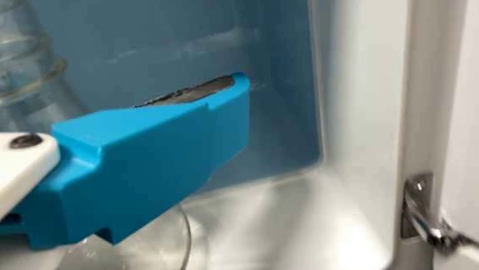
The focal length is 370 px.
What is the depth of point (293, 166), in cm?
24.0
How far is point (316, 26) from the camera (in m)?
0.188
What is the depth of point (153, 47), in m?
0.293
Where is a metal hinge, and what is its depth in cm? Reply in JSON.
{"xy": [437, 233], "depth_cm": 14.2}
